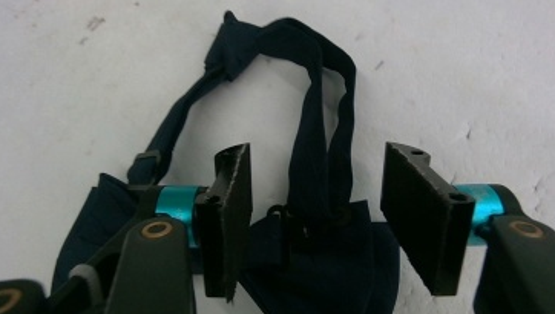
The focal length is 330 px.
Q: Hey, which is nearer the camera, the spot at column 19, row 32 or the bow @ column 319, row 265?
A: the bow @ column 319, row 265
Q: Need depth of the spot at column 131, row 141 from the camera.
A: 13.8cm
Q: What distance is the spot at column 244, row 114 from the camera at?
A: 13.5cm
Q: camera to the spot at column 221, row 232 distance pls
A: 6.9cm
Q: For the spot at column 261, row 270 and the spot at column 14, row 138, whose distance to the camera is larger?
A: the spot at column 14, row 138
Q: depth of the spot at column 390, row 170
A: 9.2cm
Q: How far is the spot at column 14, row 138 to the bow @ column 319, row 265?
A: 14.0cm
